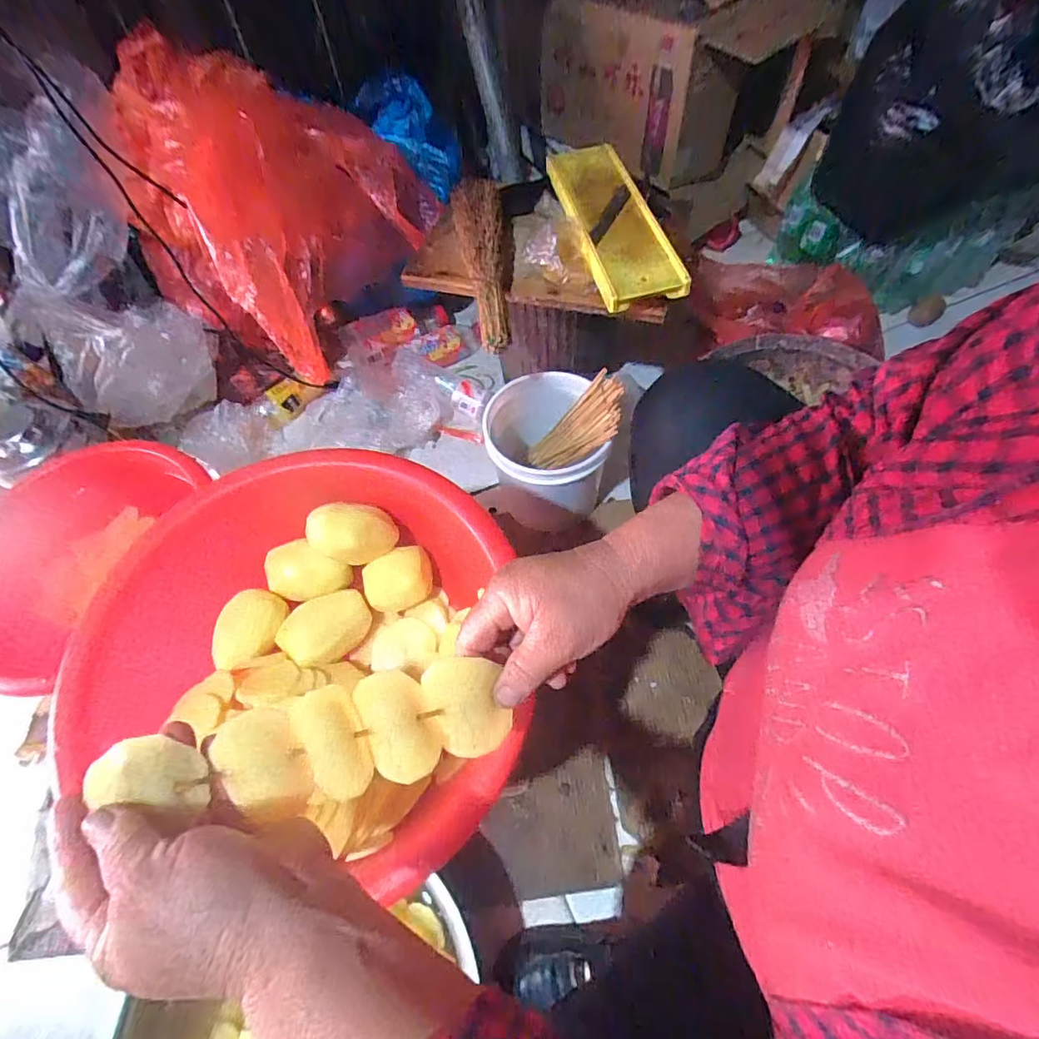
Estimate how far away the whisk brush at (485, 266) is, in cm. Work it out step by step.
Opposite edges: (471, 178), (502, 351)
True size parallel to the image plane ≈ 23.3 cm
Apparent size = √((502 − 471)² + (351 − 178)²) = 176 px
Focal length ≈ 510 px
Depth = focal length × true size / apparent size = 510 × 23.3 / 176 = 67.5 cm
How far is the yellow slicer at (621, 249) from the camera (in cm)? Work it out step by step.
Opposite edges: (582, 148), (651, 297)
True size parallel to the image plane ≈ 21.8 cm
Apparent size = √((651 − 582)² + (297 − 148)²) = 164 px
Depth = focal length × true size / apparent size = 510 × 21.8 / 164 = 67.8 cm
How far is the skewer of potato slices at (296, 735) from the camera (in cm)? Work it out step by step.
Opposite edges: (86, 805), (495, 697)
True size parallel to the image plane ≈ 23.7 cm
Apparent size = √((495 − 86)² + (805 − 697)²) = 423 px
Depth = focal length × true size / apparent size = 510 × 23.7 / 423 = 28.6 cm
